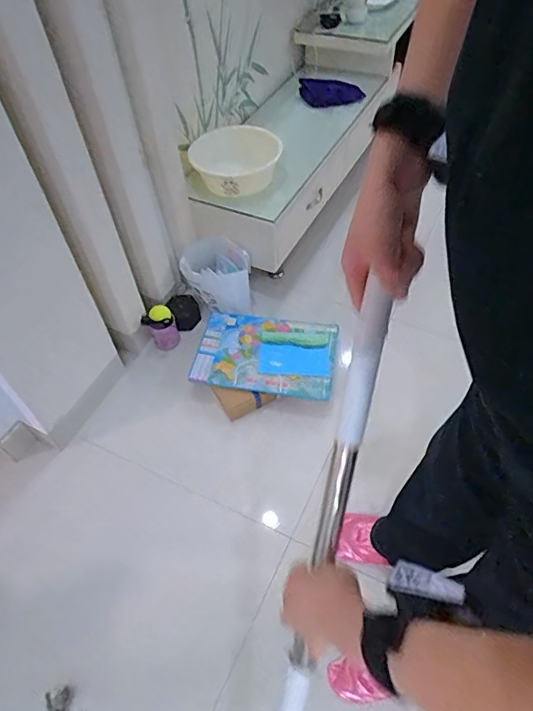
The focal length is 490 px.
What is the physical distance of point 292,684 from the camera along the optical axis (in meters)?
0.525

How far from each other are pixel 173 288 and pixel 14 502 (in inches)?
31.13

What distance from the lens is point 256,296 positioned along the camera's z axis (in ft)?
5.495

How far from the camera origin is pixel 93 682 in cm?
104.3

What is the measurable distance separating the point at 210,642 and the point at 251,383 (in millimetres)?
651

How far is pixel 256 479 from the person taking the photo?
4.461 feet

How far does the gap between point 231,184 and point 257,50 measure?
2.215 feet

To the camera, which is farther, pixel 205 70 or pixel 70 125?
pixel 205 70

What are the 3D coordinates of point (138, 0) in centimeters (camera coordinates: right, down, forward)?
(-31.6, -87.8, 121.3)

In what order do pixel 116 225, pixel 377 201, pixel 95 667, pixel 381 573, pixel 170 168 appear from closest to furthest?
pixel 377 201 < pixel 95 667 < pixel 381 573 < pixel 116 225 < pixel 170 168

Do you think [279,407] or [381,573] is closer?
[381,573]

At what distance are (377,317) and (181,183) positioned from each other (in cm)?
130.4

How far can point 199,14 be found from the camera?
1.479 meters

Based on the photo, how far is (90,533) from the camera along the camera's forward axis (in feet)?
4.109

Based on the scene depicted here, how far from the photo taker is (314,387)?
140.6cm

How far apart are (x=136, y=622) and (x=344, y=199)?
1.571 m

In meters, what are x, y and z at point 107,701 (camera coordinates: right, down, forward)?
(-0.330, 0.719, 1.020)

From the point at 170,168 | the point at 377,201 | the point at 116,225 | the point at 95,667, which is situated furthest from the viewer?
the point at 170,168

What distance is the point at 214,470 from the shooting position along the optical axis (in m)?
1.379

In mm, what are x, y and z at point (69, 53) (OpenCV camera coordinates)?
(-426, -655, 1063)

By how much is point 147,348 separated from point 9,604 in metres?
0.771

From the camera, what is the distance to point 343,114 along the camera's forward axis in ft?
7.385

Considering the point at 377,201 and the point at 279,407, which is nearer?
the point at 377,201
